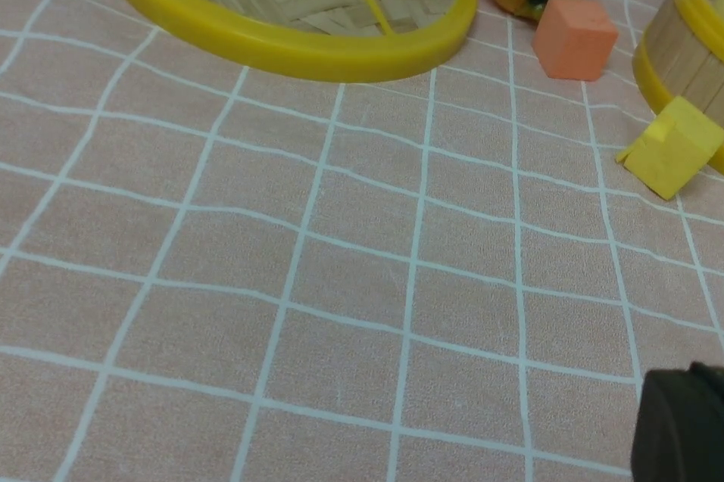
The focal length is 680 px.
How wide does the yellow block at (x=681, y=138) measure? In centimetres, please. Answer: Maybe 4.7 centimetres.
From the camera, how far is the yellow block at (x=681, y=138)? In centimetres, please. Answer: About 35.0 centimetres from the camera.
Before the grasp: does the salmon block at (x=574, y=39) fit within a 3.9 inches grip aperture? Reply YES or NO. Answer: YES
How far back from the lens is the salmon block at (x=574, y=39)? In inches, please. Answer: Its depth is about 16.0 inches.
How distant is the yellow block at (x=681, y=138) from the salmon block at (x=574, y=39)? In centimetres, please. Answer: Approximately 9.7 centimetres.
